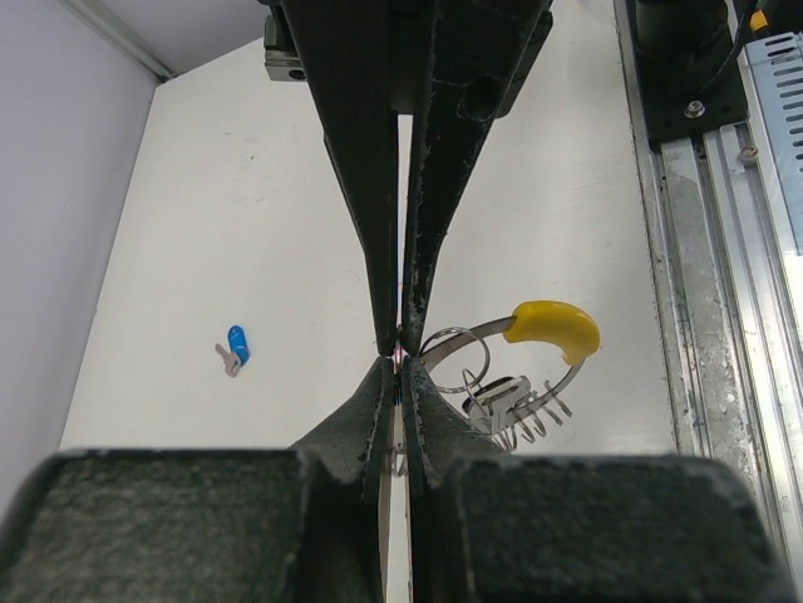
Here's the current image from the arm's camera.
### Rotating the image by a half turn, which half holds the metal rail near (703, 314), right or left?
Left.

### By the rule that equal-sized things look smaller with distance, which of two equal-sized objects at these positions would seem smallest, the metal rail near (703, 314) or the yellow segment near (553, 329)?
The metal rail.

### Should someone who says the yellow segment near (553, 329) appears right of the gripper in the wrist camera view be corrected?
No.

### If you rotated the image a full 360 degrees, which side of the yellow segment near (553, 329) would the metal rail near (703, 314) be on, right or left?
Right.

